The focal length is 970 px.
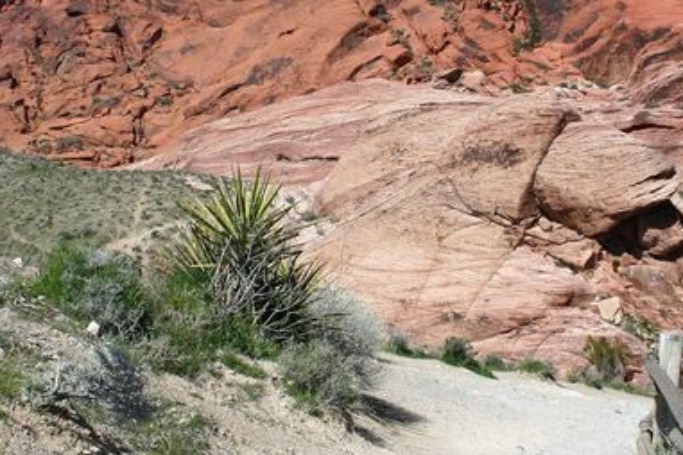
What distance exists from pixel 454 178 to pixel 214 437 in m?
16.1

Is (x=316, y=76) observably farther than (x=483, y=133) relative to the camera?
Yes

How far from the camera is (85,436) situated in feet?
25.0

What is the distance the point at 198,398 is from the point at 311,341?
314 cm

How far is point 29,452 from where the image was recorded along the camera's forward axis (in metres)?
7.01

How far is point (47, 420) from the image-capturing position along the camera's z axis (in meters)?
7.49

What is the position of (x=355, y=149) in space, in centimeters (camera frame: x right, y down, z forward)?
(43, -226, 2782)

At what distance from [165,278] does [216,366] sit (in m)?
2.69

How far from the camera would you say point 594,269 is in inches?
942

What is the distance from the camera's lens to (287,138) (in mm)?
43223

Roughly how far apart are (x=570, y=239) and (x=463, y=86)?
996 inches

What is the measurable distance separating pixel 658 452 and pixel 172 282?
6588 mm

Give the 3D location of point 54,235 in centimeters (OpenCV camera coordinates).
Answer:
(-810, 19, 2812)

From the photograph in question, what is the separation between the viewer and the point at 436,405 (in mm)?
14353

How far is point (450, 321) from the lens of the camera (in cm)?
2201

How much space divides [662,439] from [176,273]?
6836 mm

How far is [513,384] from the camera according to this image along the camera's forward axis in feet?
59.3

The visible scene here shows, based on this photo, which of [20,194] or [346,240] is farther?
[20,194]

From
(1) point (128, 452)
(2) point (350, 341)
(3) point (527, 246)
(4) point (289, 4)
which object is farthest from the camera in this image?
(4) point (289, 4)

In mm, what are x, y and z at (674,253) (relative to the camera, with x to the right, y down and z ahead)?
(8517, 656, 24403)

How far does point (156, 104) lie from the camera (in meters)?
68.1

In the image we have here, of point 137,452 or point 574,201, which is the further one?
point 574,201

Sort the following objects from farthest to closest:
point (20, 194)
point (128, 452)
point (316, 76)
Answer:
point (316, 76) → point (20, 194) → point (128, 452)
